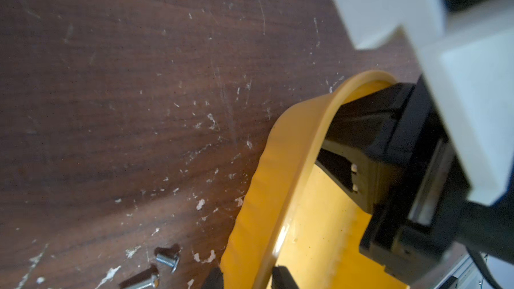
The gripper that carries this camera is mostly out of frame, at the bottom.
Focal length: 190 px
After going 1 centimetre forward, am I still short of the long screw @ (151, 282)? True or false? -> True
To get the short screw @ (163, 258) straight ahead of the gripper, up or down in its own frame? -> Down
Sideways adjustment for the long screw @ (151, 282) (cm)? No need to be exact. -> 6 centimetres left
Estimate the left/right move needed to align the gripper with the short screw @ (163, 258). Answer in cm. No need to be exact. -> 5 centimetres left
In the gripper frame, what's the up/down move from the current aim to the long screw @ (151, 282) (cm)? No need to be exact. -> 3 centimetres down
